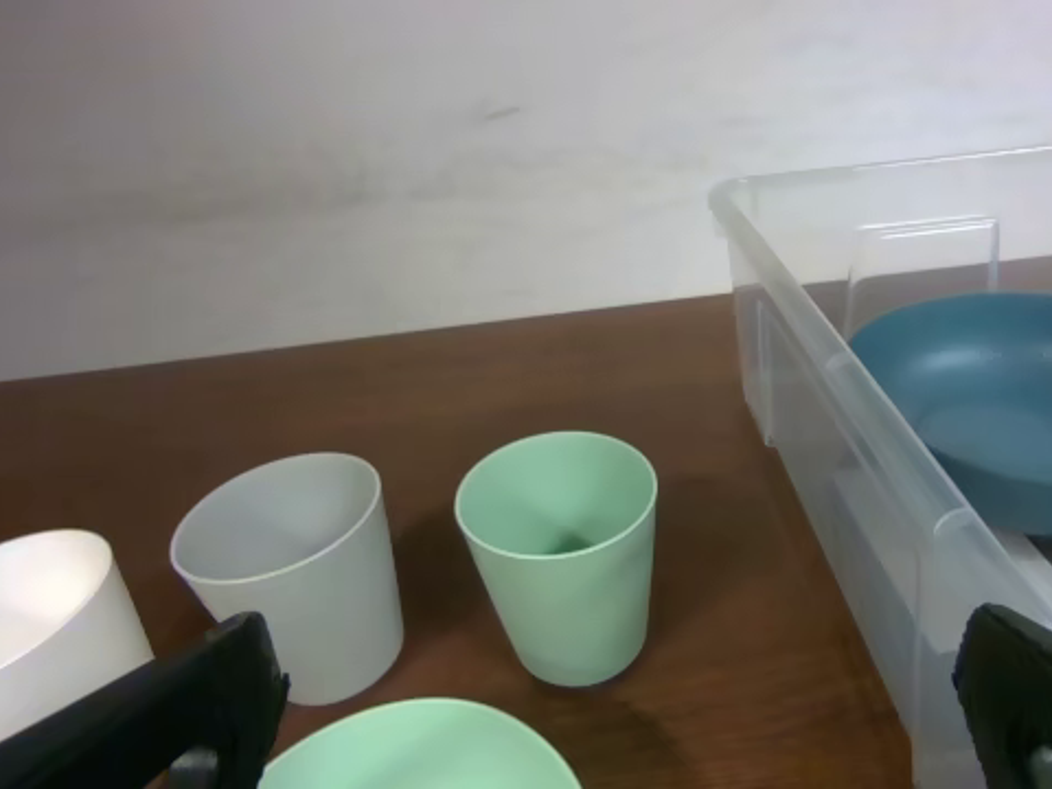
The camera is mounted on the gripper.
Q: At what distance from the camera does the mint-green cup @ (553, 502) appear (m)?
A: ~0.315 meters
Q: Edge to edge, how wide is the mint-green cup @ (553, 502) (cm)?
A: ~6.5 centimeters
